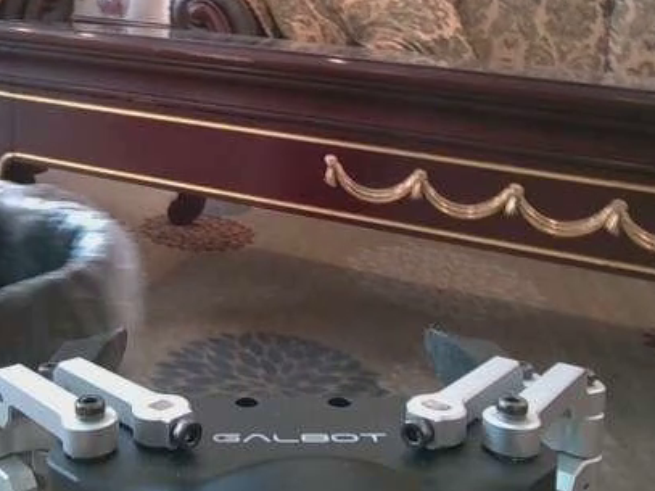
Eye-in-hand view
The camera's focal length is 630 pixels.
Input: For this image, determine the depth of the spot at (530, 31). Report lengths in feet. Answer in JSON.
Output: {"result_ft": 7.6}
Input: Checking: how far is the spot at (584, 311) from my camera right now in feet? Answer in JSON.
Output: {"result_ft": 4.8}
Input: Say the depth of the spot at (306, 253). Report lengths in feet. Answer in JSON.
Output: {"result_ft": 5.2}
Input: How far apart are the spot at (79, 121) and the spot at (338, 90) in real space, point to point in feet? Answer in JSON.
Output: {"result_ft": 1.3}
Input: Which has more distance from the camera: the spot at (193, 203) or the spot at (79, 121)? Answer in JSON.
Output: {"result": "spot at (193, 203)"}
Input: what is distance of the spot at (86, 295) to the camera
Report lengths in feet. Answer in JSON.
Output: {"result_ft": 1.2}
